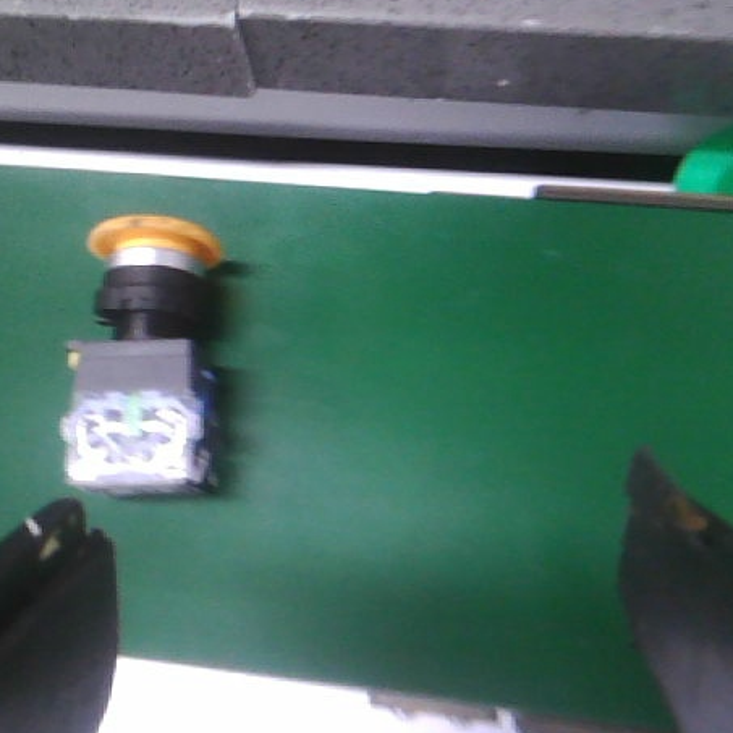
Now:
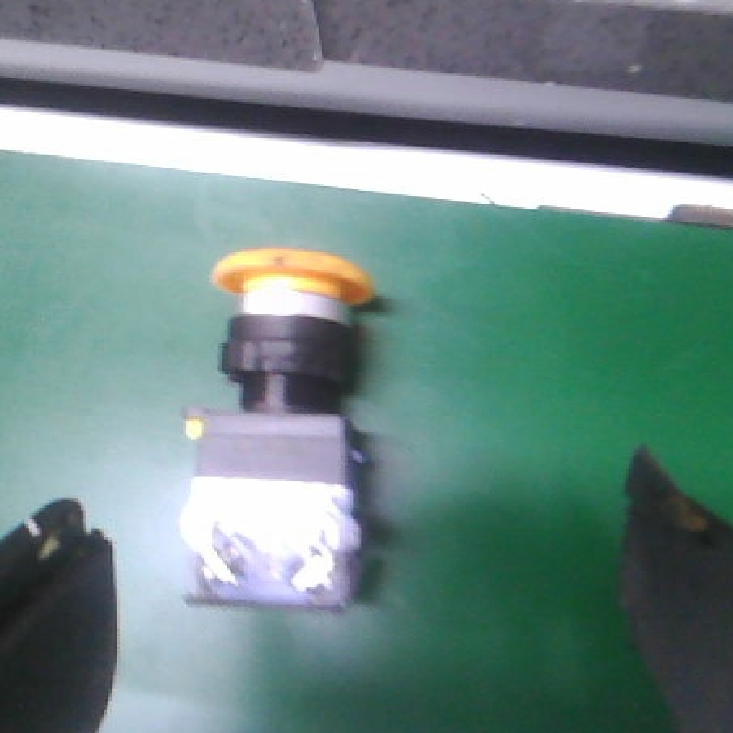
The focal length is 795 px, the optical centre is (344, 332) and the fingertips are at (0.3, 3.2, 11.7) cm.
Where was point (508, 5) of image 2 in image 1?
[396, 34]
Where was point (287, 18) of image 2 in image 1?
[222, 52]
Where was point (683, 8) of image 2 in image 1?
[530, 30]
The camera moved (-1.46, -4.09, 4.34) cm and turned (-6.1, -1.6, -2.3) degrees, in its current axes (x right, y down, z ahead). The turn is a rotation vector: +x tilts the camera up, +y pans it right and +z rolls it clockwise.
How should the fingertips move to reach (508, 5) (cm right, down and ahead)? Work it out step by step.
Match in image 1: (396, 34)
Lens distortion: small
Without the rotation = (396, 34) rotated by (6.1, 1.6, 2.3) degrees = (436, -65)
Disparity in x = 436 - 508 = -72 px
Pixels from centre = 436 - 344 = 92 px
Depth = (focal length * move right - pixels from centre * move ahead) / disparity = (795 * (-1.46) - 92 * 4.34) / (-72) = (-1160.7 - 399.28) / (-72) = -1559.98 / (-72) = 21.7 cm
Right of the camera = (x - centre x) * depth / focal length = (508 - 344) * 21.7 / 795 = 4.5 cm
Down from the camera = (y - centre y) * depth / focal length = (5 - 332) * 21.7 / 795 = -8.9 cm
Offset = (right, down, depth) - fingertips = (4.5, -8.9, 21.7) - (0.3, 3.2, 11.7) = (4.2, -12.1, 10.0) cm
Is that point where the fingertips would close? no
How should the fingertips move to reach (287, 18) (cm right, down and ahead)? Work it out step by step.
Match in image 1: (222, 52)
Lens distortion: small
Without the rotation = (222, 52) rotated by (6.1, 1.6, 2.3) degrees = (253, -50)
Disparity in y = -50 - 18 = -68 px
Pixels from centre = -50 - 332 = -382 px
Depth = (focal length * move down - pixels from centre * move ahead) / disparity = (795 * (-4.09) - (-382) * 4.34) / (-68) = (-3251.55 - (-1657.88)) / (-68) = -1593.67 / (-68) = 23.4 cm
Right of the camera = (x - centre x) * depth / focal length = (287 - 344) * 23.4 / 795 = -1.7 cm
Down from the camera = (y - centre y) * depth / focal length = (18 - 332) * 23.4 / 795 = -9.2 cm
Offset = (right, down, depth) - fingertips = (-1.7, -9.2, 23.4) - (0.3, 3.2, 11.7) = (-2.0, -12.4, 11.7) cm
Is that point where the fingertips would close? no
